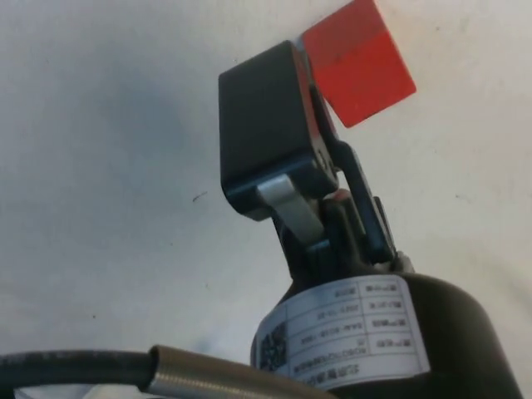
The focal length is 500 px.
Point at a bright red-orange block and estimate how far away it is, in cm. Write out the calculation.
Pixel: (361, 74)
Edge pixels: (331, 15), (379, 111)
Span in the image = √((379 - 331)² + (111 - 15)²) = 107 px
Physical span ≈ 6.9 cm
Distance from the camera = focal length × physical span / span in the image = 500 × 6.9 / 107 = 32.2 cm
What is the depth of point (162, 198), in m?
0.43
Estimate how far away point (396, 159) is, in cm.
41.2
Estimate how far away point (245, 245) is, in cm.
47.9
